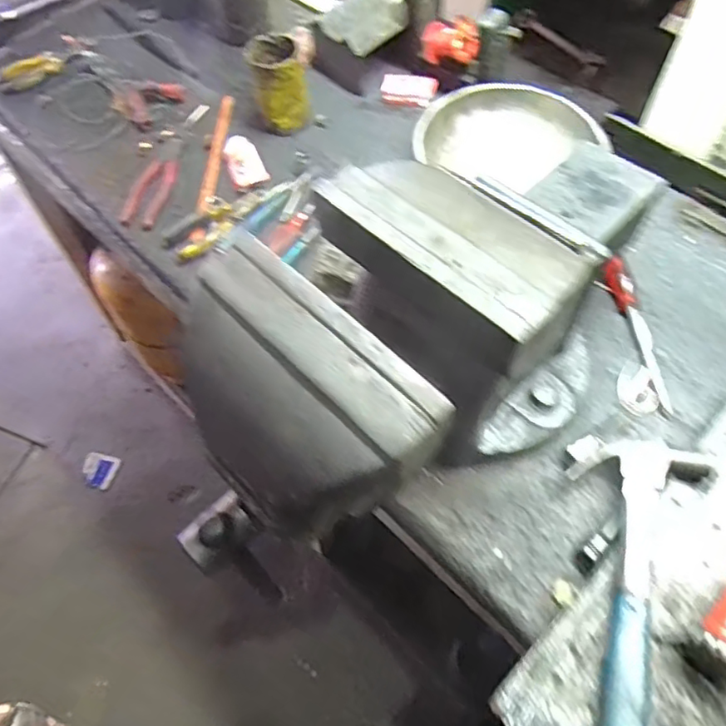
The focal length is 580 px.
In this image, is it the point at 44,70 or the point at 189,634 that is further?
the point at 189,634

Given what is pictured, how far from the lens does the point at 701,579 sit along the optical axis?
51.8 centimetres

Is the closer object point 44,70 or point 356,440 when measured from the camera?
point 356,440

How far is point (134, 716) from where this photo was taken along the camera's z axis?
121.3 cm

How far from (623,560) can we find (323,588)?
0.902 meters

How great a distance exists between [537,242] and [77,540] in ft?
4.535

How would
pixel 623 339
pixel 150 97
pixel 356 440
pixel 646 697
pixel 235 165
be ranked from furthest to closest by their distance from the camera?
pixel 150 97 → pixel 235 165 → pixel 623 339 → pixel 646 697 → pixel 356 440

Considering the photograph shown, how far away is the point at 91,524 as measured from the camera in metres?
1.429

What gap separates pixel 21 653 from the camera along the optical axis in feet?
4.205

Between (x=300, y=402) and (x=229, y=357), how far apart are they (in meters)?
0.072

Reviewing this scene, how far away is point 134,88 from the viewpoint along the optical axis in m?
0.938

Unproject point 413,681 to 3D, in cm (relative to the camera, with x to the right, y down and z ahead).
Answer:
(10.5, 66.0, 119.6)

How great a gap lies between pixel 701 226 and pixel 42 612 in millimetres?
1523

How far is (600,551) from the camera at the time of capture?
54.3 cm

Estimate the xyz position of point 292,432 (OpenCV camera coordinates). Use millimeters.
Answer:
(-45, 44, 366)

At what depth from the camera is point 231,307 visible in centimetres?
38.9

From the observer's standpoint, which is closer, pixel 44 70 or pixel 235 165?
pixel 235 165

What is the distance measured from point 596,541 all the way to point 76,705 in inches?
47.33

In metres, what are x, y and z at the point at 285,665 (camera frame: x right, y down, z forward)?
(-0.170, 0.662, 1.259)

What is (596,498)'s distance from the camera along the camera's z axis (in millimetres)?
583

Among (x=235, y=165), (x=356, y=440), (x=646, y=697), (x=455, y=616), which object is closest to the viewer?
(x=356, y=440)

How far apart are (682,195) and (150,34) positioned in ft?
2.823

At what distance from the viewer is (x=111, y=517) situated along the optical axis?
1.434m
